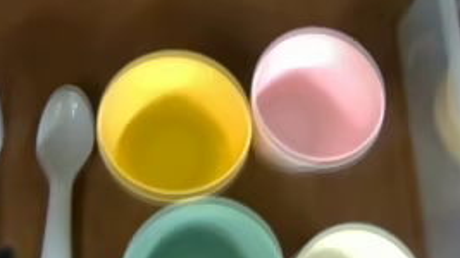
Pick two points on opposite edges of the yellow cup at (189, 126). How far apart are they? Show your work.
True size ≈ 7.8 cm
Edges: (97, 126), (250, 126)
Apparent size = 250 - 97 = 153 px
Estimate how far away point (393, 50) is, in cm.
42.8
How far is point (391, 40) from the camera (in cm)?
43.1
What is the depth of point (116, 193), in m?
0.349
